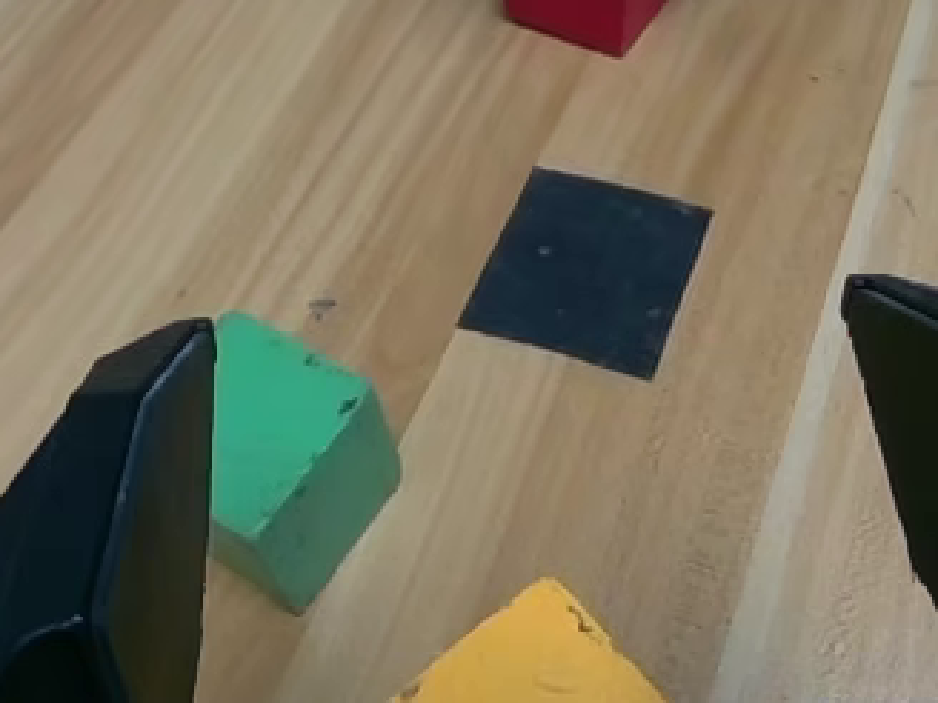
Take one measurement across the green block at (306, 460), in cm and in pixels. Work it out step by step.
Actual size: about 5.7 cm
Edges: (301, 613), (310, 347)
Size in the image = sqrt((310 - 301)^2 + (613 - 347)^2) = 266 px
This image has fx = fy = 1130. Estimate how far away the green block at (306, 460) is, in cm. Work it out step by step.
Distance from the camera = focal length * actual size / size in the image = 1130 * 5.7 / 266 = 24.2 cm
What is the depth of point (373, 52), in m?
0.35
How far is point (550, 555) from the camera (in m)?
0.24
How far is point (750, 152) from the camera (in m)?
0.30
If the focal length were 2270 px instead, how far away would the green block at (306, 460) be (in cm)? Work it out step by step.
Distance from the camera = focal length * actual size / size in the image = 2270 * 5.7 / 266 = 48.6 cm
